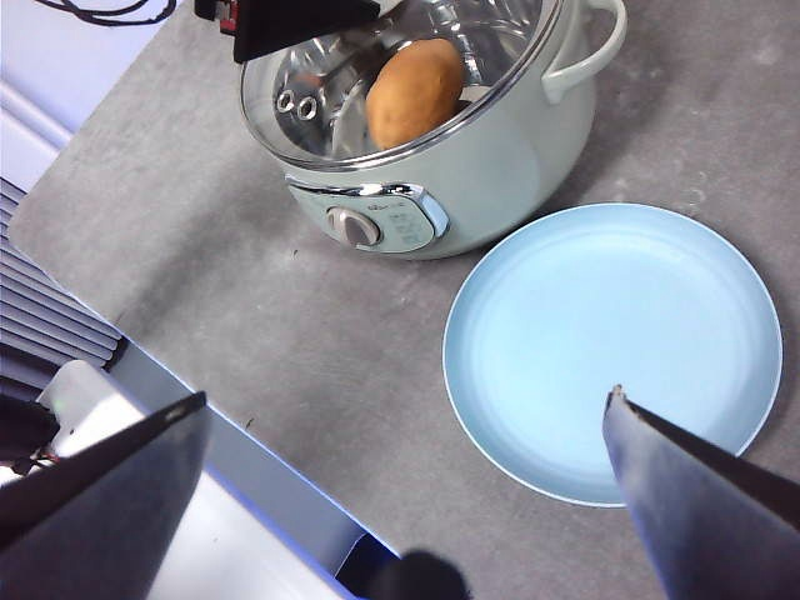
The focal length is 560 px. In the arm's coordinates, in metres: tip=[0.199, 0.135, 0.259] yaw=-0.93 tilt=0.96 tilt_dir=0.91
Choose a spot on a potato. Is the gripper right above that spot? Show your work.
Potato: pixel (413, 91)
Going straight down, the gripper lands at: (553, 548)
Error right in the picture ≈ -0.048 m
Error up in the picture ≈ 0.288 m
Picture right, in the arm's axes = (cos(yaw), sin(yaw)) = (cos(-0.93), sin(-0.93)) = (0.598, -0.802)
Picture up, in the arm's axes = (-sin(yaw), cos(yaw)) = (0.802, 0.598)
Move = error right * picture right + error up * picture up = -0.048 * (0.598, -0.802) + 0.288 * (0.802, 0.598) = (0.202, 0.211) m
Goal = tip + move = (0.199, 0.135) + (0.202, 0.211) = (0.401, 0.346) m
Distance to move = sqrt(0.202^2 + 0.211^2) = 0.292 m
Lined up (within 0.02 m)? 0.292 >= 0.02, so no
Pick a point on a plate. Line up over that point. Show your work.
Plate: pixel (613, 351)
Going straight down, the gripper lands at: (553, 548)
Error right in the picture ≈ 0.054 m
Error up in the picture ≈ 0.114 m
Picture right, in the arm's axes = (cos(yaw), sin(yaw)) = (cos(-0.93), sin(-0.93)) = (0.598, -0.802)
Picture up, in the arm's axes = (-sin(yaw), cos(yaw)) = (0.802, 0.598)
Move = error right * picture right + error up * picture up = 0.054 * (0.598, -0.802) + 0.114 * (0.802, 0.598) = (0.124, 0.025) m
Goal = tip + move = (0.199, 0.135) + (0.124, 0.025) = (0.323, 0.160) m
Distance to move = sqrt(0.124^2 + 0.025^2) = 0.126 m
Lined up already (within 0.02 m)? 0.126 >= 0.02, so no
